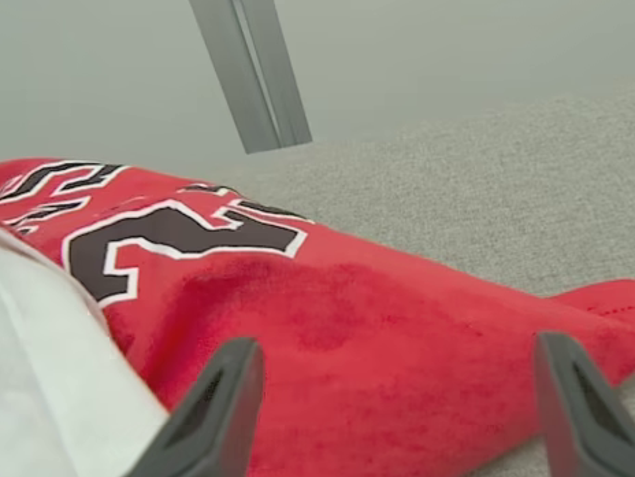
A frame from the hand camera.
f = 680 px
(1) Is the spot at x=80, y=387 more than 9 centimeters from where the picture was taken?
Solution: Yes.
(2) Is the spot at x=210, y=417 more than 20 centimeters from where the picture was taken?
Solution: No.
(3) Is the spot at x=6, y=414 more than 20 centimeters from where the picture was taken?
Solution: No.
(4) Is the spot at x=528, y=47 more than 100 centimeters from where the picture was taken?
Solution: No.
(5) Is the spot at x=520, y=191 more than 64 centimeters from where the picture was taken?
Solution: No.
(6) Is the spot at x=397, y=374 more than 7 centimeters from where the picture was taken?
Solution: Yes.
